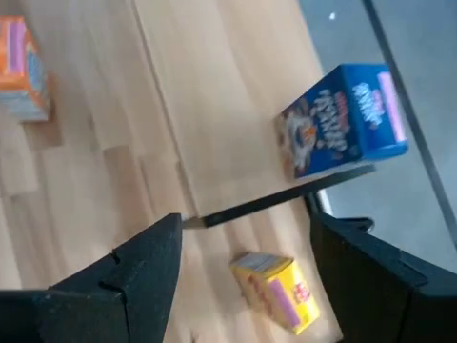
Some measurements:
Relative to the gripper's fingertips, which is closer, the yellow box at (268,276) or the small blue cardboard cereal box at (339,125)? the small blue cardboard cereal box
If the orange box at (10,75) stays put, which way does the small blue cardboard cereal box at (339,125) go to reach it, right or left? left
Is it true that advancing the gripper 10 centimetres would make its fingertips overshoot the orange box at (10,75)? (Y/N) N
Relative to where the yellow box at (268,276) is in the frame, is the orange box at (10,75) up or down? up
